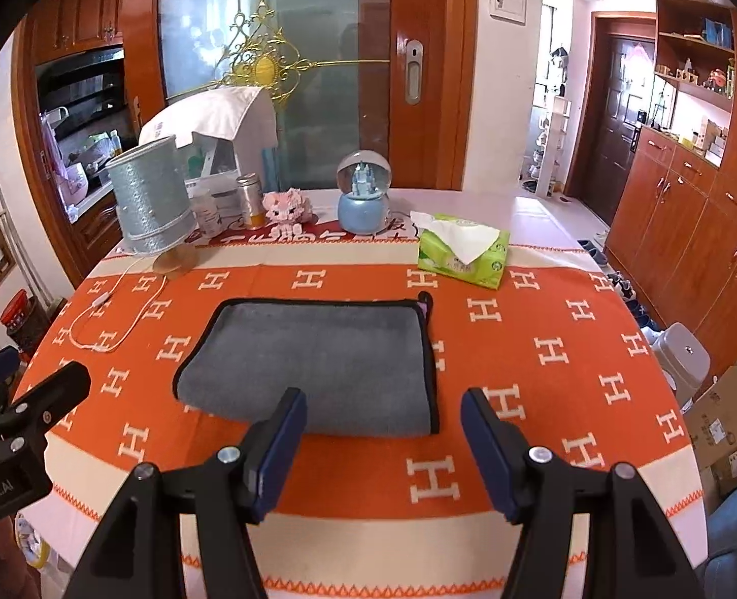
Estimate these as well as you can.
Prompt: Is the distance from the camera to the spot at x=230, y=365 greater than the distance to the spot at x=368, y=54?
Response: no

Prompt: For this image, determine the depth of the spot at x=337, y=439. Use millimeters. Just the number.
Response: 289

Prompt: In terms of distance from the camera, does the spot at x=569, y=87 exceed the spot at x=206, y=484?
Response: yes

Prompt: Camera-to-spot at x=609, y=429 range, in millimeters? Just the number.
Response: 263

Prompt: Estimate the distance between the camera and the spot at x=431, y=501. Use millimeters. Just the number.
Response: 237

